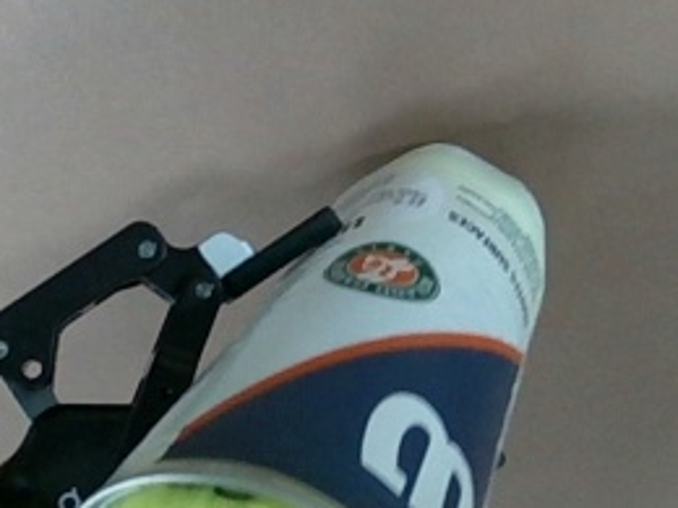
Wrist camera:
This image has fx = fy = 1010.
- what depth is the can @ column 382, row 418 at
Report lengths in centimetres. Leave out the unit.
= 19.9
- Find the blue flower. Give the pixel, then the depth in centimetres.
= Not found.
